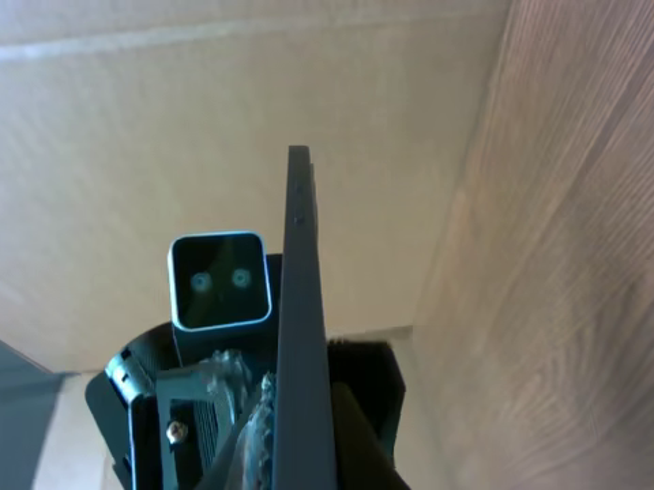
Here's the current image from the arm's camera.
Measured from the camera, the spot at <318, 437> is 6.5 centimetres away.
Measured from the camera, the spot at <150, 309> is 71.1 centimetres away.
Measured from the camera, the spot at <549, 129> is 37.7 centimetres away.
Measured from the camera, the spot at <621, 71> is 29.3 centimetres away.
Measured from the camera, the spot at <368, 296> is 79.4 centimetres away.
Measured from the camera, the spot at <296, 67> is 41.7 centimetres away.
